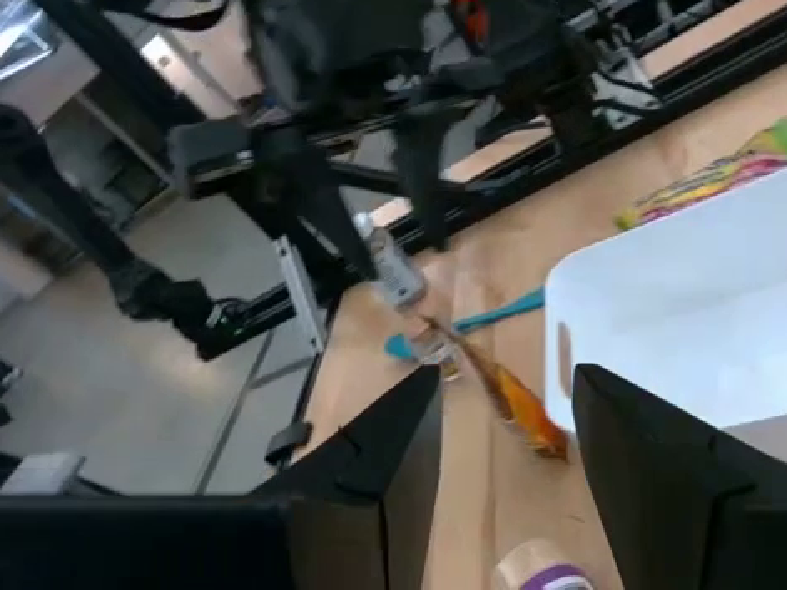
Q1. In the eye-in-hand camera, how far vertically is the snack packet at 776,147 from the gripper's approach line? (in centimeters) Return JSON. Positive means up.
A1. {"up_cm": 1.7}

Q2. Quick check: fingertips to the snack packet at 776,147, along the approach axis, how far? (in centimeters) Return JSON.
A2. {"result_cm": 31.3}

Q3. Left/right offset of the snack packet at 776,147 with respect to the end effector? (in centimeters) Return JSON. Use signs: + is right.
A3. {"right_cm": 22.8}

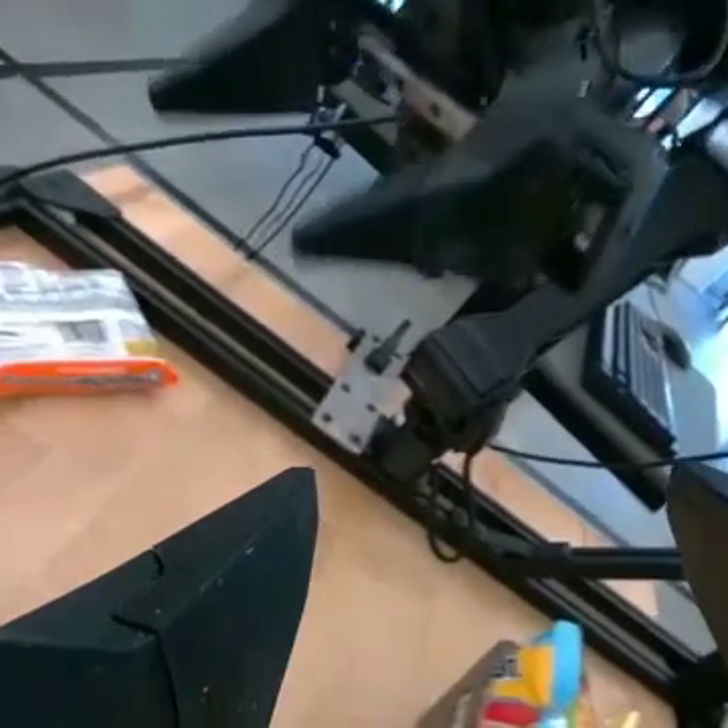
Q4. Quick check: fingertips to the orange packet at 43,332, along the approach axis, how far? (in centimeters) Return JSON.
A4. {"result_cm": 30.1}

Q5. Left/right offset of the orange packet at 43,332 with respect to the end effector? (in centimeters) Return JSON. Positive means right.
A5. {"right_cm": -25.7}

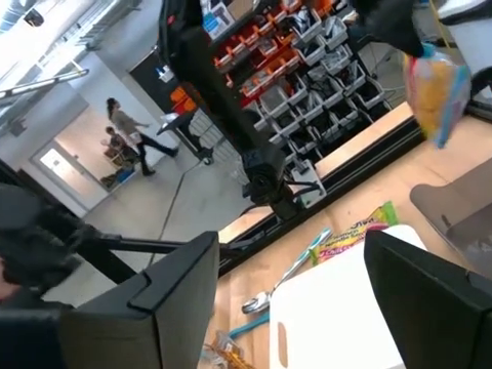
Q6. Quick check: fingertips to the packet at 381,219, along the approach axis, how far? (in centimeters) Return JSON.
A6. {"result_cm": 33.7}

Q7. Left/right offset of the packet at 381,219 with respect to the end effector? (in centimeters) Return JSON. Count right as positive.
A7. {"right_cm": 16.8}

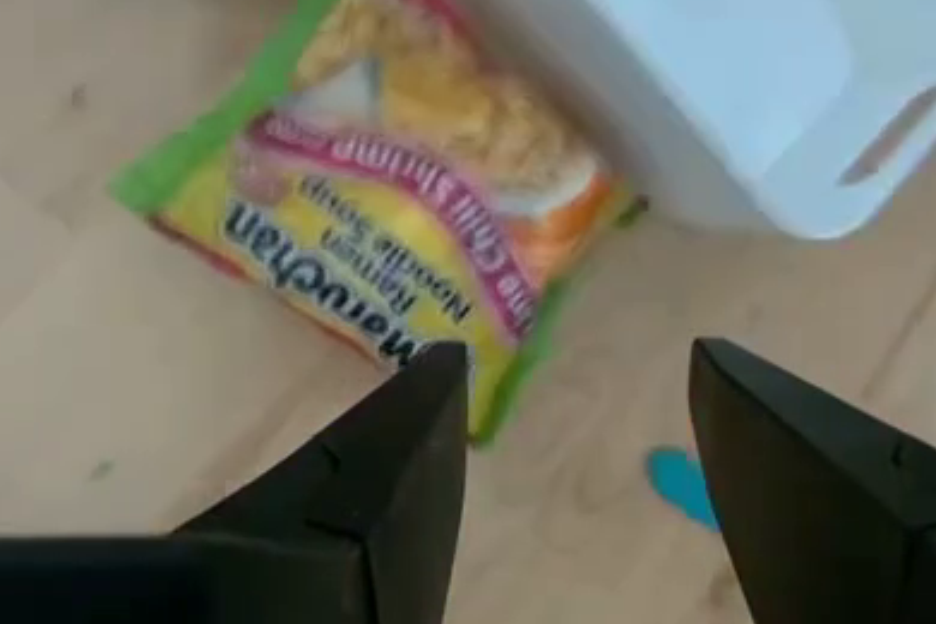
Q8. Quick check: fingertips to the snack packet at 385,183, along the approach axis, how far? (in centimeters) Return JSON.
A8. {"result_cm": 14.3}

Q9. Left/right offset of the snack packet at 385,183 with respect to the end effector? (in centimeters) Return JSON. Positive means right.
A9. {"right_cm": -4.8}

